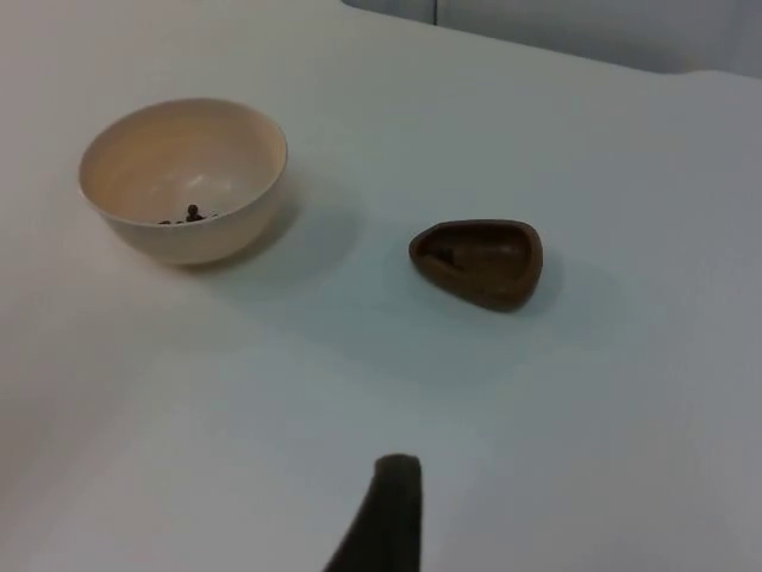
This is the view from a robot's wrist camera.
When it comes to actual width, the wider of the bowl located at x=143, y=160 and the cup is the bowl.
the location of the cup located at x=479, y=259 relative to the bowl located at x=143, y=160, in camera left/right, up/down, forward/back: 10 inches to the right, 3 inches down and 2 inches back
